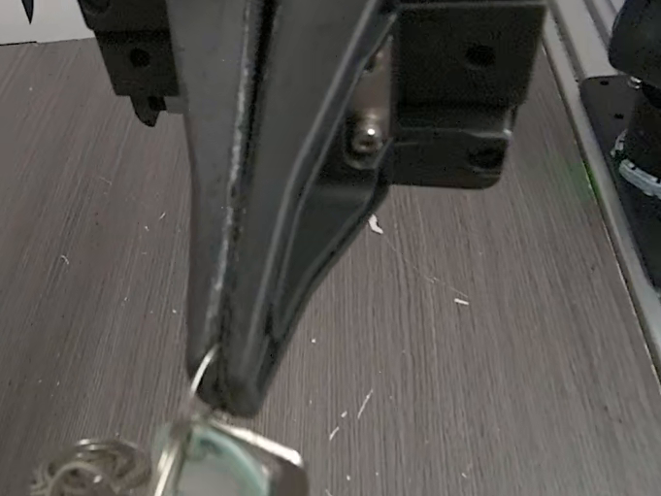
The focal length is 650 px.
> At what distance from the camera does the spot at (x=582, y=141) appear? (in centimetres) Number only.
57.5
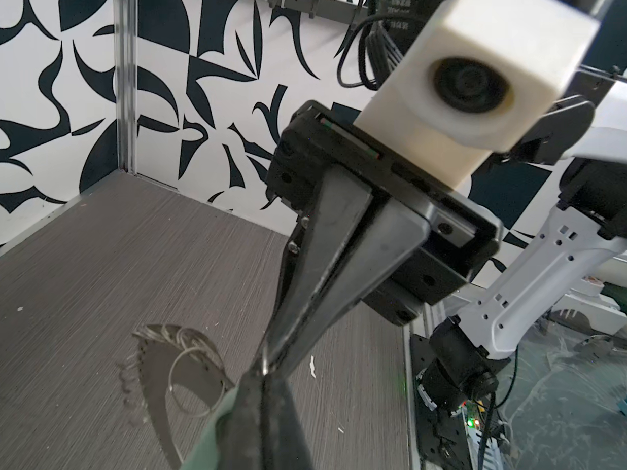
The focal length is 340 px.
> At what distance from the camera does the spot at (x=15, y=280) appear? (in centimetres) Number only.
49.3
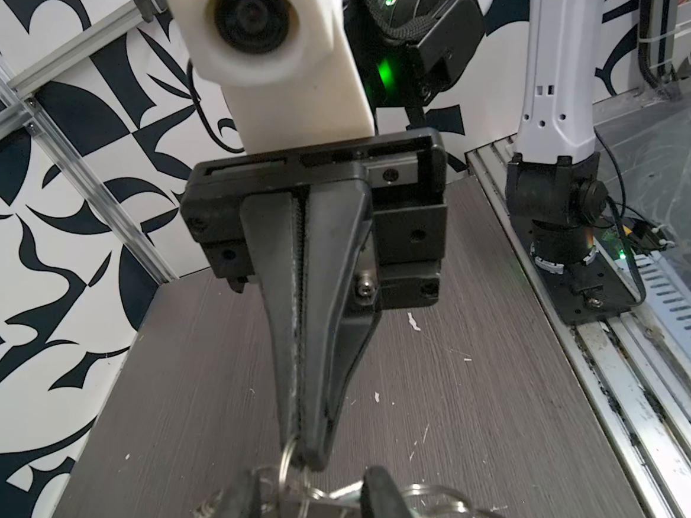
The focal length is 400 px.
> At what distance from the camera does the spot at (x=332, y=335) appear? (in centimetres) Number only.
11.6
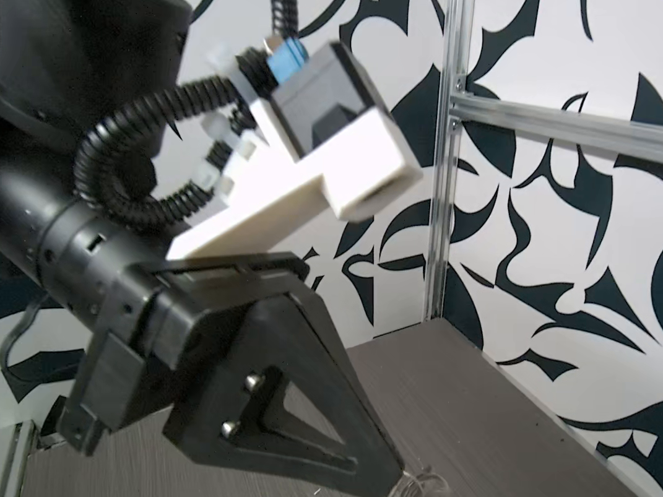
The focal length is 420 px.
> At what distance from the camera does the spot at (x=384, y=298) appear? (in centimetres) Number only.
87.0
